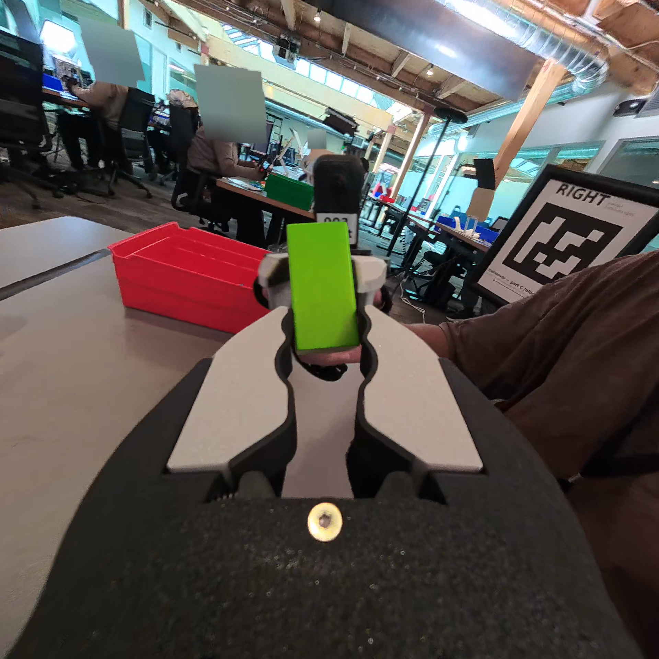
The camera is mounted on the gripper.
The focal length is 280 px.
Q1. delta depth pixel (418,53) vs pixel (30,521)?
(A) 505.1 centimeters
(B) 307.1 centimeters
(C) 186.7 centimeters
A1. (B) 307.1 centimeters

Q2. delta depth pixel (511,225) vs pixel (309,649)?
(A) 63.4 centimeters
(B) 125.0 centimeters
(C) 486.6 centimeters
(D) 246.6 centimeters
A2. (A) 63.4 centimeters

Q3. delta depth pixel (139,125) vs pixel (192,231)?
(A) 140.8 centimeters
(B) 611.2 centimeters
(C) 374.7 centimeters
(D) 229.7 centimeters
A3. (D) 229.7 centimeters

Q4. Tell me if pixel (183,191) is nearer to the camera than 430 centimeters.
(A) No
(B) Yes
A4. (B) Yes

